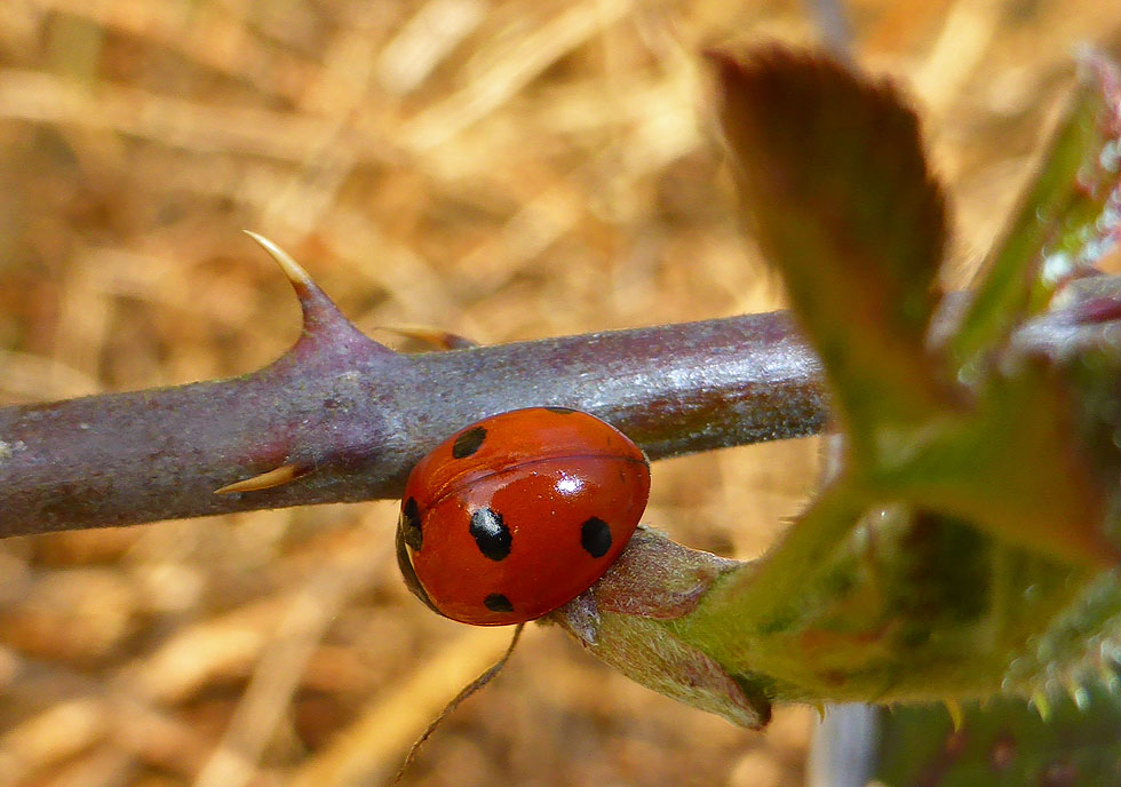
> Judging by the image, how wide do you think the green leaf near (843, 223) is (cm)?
0.5 centimeters
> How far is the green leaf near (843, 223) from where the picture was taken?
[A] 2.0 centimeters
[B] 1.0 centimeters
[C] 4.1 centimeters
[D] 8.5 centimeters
C
